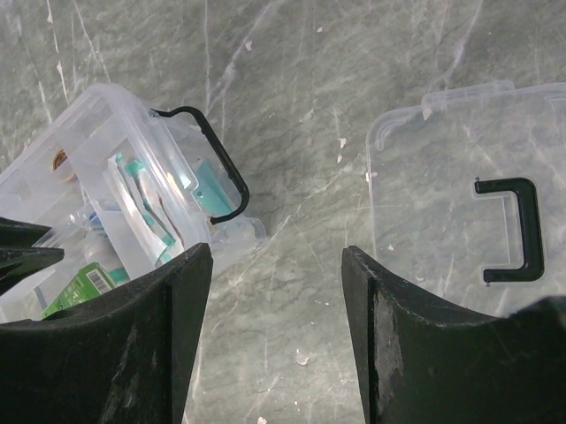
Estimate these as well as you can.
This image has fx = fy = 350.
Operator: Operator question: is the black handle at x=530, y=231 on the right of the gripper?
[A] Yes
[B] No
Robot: A
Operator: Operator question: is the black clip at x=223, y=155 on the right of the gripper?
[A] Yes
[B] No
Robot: B
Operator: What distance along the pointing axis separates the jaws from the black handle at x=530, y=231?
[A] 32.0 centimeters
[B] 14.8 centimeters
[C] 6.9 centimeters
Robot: C
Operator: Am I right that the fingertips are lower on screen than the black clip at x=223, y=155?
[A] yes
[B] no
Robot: A
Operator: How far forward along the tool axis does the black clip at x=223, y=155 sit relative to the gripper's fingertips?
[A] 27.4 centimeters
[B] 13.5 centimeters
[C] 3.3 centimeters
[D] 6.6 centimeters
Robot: B
